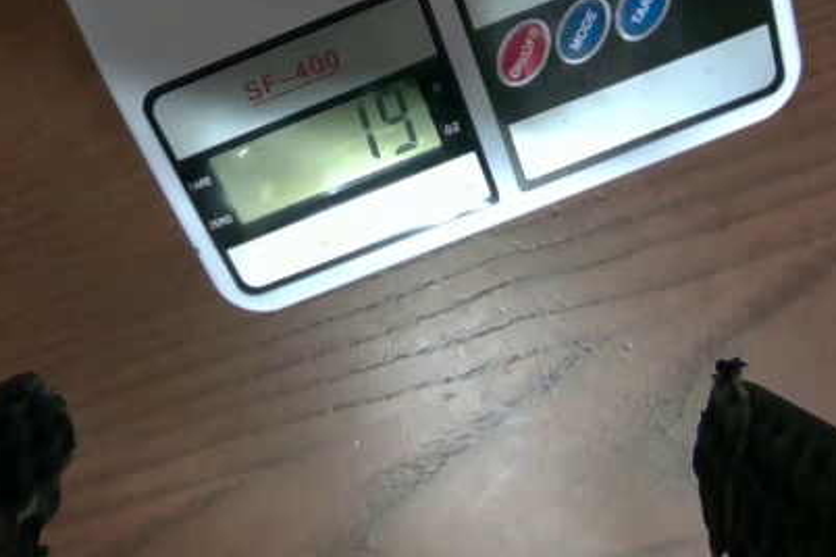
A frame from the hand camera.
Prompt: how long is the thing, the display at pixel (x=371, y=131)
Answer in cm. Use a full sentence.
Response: The span of the display at pixel (x=371, y=131) along its longest direction is 5.0 cm.

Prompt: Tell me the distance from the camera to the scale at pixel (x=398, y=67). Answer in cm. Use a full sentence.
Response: The estimated depth of the scale at pixel (x=398, y=67) from the camera is 15.2 cm.

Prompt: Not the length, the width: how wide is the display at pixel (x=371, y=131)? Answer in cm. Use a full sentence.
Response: The physical width of the display at pixel (x=371, y=131) comes out to 1.8 cm.

